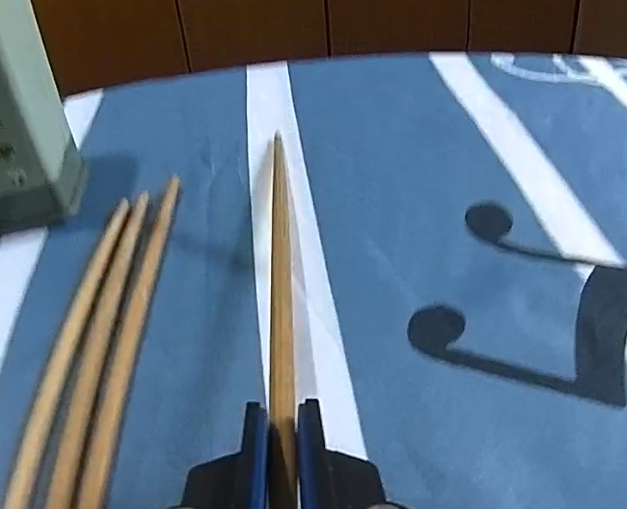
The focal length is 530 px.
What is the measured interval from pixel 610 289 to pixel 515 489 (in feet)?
0.329

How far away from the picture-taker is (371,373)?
0.172 m

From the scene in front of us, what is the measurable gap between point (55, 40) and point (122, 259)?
126.2 centimetres

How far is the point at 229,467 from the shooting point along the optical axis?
93mm

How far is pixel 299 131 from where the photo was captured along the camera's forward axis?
11.31 inches

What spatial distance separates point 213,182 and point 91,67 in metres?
1.223

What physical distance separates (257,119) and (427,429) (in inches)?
8.14

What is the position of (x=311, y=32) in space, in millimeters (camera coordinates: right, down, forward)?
(1, -594, 1326)

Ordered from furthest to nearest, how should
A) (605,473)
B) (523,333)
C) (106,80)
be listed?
(106,80)
(523,333)
(605,473)

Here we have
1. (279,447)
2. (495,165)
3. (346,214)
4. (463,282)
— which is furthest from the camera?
(495,165)

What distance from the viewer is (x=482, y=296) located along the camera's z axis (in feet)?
0.638

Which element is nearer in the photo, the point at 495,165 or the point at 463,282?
the point at 463,282

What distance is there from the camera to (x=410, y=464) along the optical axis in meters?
0.147

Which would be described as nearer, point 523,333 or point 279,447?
point 279,447

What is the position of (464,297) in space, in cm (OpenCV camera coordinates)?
(5.7, 1.6, 19.5)

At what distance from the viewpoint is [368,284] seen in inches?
7.96

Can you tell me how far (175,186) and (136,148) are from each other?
58mm

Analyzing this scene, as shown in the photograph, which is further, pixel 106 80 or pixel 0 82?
pixel 106 80

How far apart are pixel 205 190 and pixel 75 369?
0.110 metres

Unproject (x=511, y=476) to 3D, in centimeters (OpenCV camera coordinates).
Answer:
(6.1, 6.6, 14.1)

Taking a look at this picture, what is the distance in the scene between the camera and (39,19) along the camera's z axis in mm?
1123

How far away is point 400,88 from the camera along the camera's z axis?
325 mm

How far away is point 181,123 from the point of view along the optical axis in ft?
0.996
